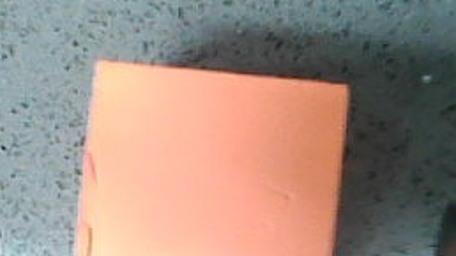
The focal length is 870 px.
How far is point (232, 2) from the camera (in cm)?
26.7
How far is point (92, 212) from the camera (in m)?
0.208
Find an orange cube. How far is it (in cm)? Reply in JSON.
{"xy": [211, 168], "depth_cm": 20.3}
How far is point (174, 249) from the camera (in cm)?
20.3
